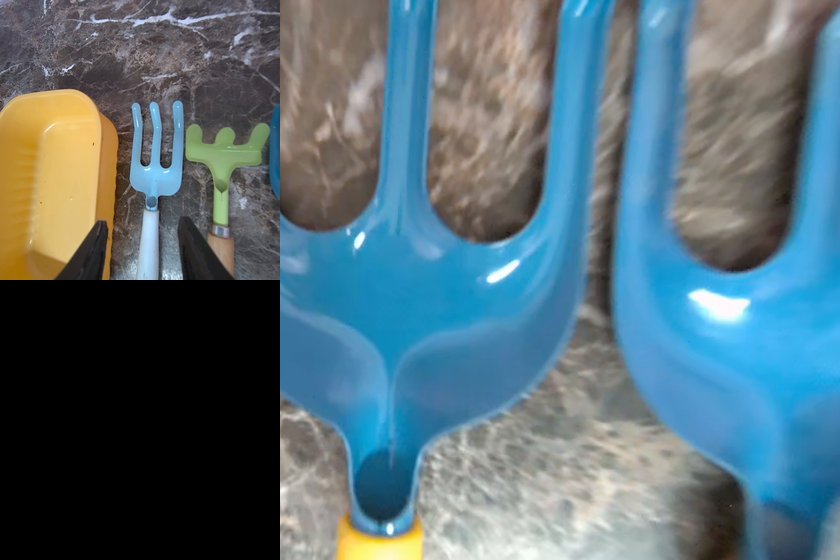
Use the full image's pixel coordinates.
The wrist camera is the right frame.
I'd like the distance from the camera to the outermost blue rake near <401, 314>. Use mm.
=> roughly 126 mm
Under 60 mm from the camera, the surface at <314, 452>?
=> no
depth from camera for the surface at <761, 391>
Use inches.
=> roughly 5.6 in
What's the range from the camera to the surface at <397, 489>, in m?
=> roughly 0.123 m
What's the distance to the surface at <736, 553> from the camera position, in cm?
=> roughly 14.5 cm
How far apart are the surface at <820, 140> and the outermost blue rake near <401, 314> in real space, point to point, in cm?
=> roughly 8.3 cm
